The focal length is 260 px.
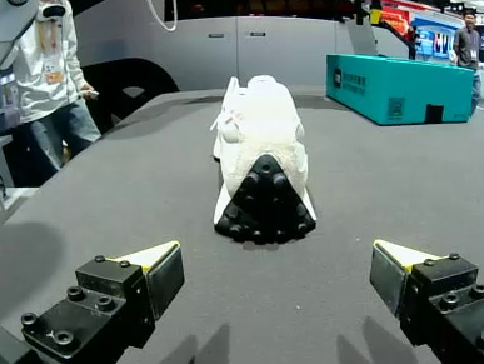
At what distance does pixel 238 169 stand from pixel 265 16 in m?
2.64

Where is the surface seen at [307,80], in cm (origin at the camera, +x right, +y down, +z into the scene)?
(67.6, -107.1, 261.0)

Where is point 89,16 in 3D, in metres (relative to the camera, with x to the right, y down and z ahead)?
(-1.760, -1.704, 2.143)

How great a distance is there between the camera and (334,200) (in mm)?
269

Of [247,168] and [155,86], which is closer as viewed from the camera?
[247,168]

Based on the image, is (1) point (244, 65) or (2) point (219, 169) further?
(1) point (244, 65)

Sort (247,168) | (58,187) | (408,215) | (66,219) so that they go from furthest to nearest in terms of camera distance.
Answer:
1. (58,187)
2. (66,219)
3. (408,215)
4. (247,168)

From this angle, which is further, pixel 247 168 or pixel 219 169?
pixel 219 169

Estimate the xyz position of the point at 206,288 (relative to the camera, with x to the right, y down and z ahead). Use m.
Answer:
(-0.028, 0.077, 0.181)

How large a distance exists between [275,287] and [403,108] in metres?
0.49

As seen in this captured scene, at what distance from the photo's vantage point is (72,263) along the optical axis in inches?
7.85

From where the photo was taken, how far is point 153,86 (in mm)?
2578

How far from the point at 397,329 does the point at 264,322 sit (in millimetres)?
84

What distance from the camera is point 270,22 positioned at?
2306mm

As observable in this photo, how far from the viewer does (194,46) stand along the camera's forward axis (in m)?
2.41

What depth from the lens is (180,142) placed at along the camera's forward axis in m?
0.47

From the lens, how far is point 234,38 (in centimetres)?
238.1

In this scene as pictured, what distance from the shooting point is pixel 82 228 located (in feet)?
0.81

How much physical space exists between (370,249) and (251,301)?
10.5 centimetres

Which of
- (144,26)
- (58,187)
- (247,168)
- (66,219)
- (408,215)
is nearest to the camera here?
(247,168)

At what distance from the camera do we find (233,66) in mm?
2528

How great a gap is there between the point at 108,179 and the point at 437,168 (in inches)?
18.61

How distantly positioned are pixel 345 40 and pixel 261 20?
927 millimetres
